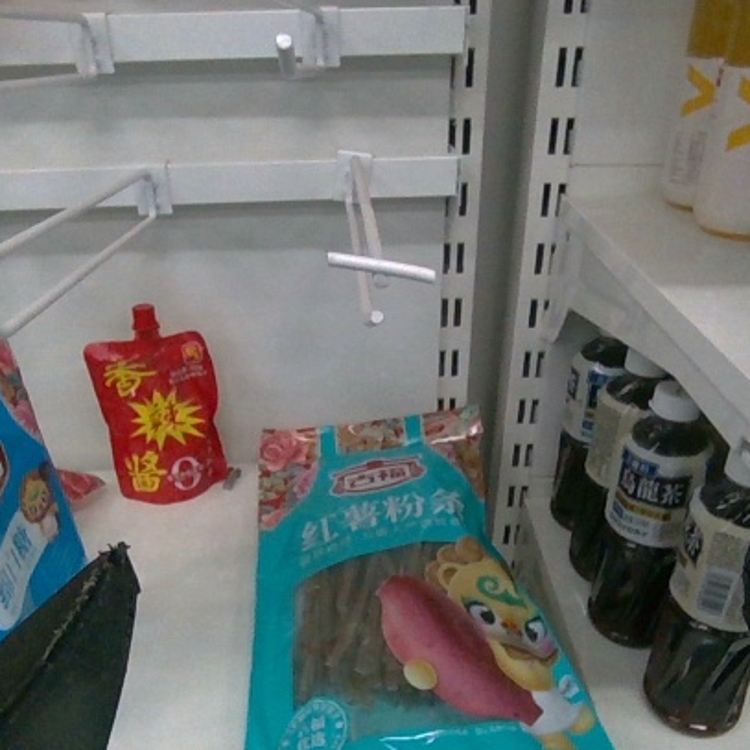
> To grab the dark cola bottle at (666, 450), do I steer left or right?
right
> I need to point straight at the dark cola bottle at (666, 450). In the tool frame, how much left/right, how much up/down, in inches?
7.4 in to the right and 7.7 in down
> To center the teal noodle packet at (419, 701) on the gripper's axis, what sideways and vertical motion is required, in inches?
0.8 in to the right and 10.8 in down
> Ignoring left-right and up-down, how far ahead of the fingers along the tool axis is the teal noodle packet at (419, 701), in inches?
7.7 in
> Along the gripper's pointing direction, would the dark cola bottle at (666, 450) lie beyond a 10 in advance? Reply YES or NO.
YES
